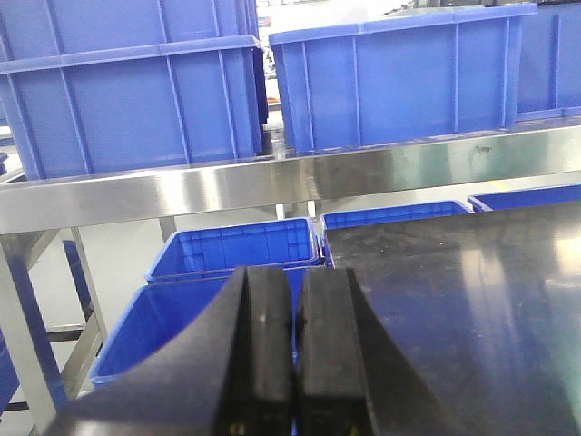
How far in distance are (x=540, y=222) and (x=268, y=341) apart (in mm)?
557

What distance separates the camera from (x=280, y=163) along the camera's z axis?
56.9 centimetres

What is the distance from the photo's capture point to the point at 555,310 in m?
0.38

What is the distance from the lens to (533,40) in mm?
698

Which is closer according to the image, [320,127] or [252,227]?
[320,127]

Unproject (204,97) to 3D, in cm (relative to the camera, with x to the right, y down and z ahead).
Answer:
(-10.1, -13.3, 59.2)

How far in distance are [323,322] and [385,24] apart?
563mm

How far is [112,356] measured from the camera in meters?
0.83

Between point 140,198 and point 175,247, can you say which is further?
point 175,247

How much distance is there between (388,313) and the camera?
16.03 inches

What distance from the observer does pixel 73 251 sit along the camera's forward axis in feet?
4.41

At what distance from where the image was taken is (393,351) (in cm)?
8.7

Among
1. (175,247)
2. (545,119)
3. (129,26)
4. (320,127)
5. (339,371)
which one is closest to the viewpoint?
(339,371)

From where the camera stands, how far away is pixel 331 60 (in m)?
0.60

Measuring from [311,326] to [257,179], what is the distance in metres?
0.49

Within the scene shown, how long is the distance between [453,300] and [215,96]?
0.38 m

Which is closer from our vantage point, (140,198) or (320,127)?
(140,198)

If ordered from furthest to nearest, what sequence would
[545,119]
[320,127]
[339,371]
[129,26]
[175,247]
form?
1. [175,247]
2. [545,119]
3. [320,127]
4. [129,26]
5. [339,371]

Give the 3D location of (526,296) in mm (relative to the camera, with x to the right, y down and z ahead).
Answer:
(221, 88, 406)

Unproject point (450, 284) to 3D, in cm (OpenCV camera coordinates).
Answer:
(16.6, 8.5, 44.2)

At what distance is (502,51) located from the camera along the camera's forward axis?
23.75 inches

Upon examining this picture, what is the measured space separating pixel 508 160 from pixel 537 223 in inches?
3.39

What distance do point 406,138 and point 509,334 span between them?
33.8 cm
